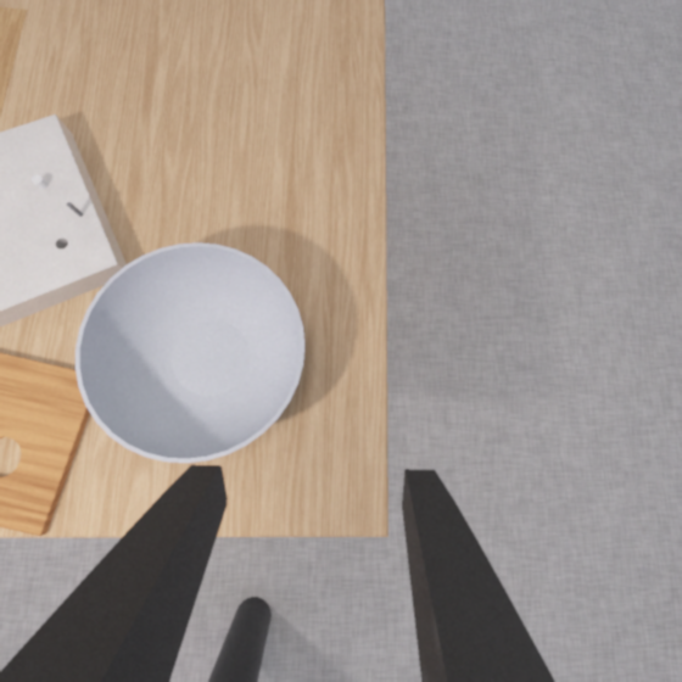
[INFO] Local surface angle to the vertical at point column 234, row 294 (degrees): 48
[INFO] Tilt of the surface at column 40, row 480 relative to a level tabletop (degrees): 0
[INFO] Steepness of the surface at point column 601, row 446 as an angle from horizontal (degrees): 0
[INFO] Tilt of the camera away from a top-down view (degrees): 12
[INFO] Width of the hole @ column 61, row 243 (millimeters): 11
